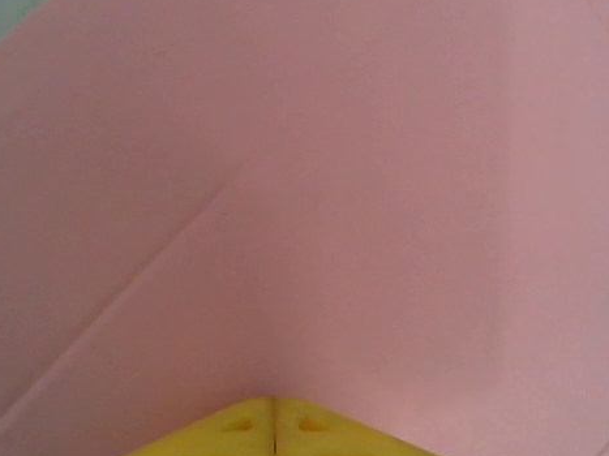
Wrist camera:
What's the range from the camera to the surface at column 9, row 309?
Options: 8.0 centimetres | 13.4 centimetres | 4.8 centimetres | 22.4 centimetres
8.0 centimetres
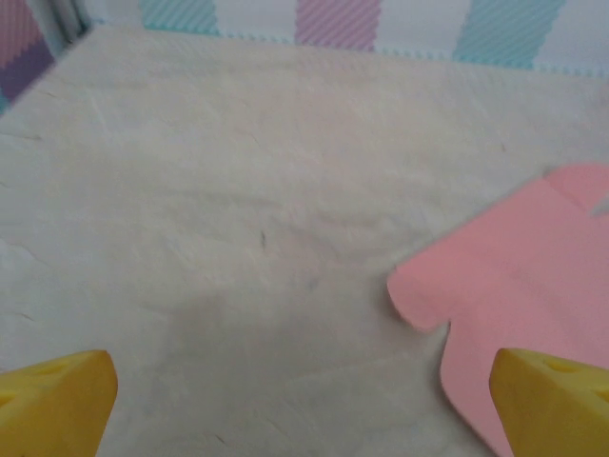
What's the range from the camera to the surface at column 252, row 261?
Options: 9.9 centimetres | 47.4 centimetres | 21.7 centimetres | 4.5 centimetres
21.7 centimetres
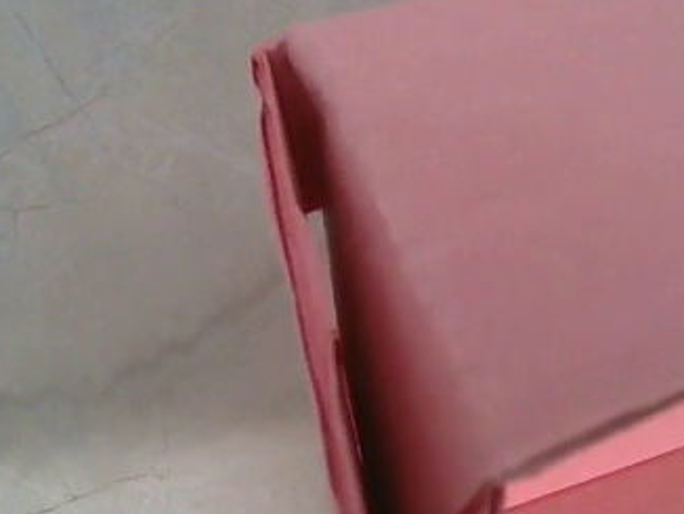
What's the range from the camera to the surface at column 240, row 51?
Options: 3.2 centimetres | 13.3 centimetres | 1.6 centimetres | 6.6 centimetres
13.3 centimetres
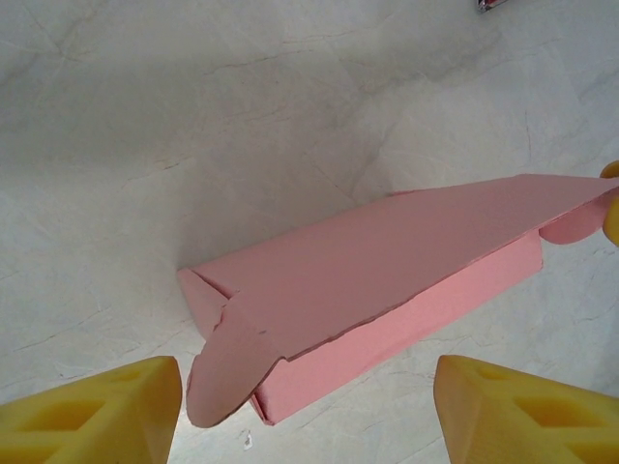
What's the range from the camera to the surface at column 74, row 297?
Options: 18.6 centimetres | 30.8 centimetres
18.6 centimetres
